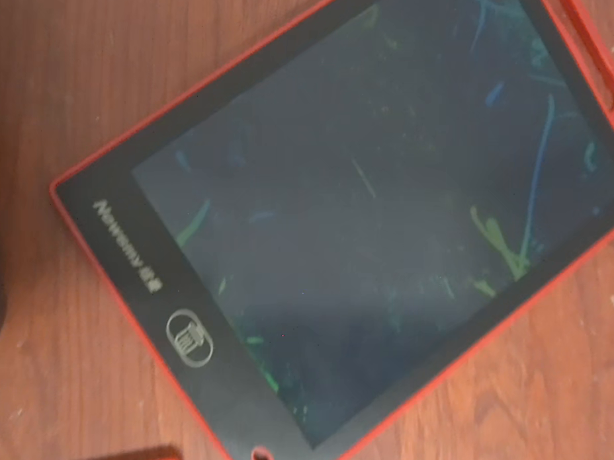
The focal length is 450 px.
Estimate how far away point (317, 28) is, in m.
0.175
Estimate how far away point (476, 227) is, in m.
0.183
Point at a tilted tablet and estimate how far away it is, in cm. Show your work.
Position in the image: (362, 200)
Edge pixels: (154, 355), (605, 51)
Size in the image = sqrt((605 - 154)^2 + (355 - 51)^2) = 544 px
Actual size: about 22.3 cm
Depth = focal length * actual size / size in the image = 450 * 22.3 / 544 = 18.4 cm
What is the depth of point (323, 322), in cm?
17.4
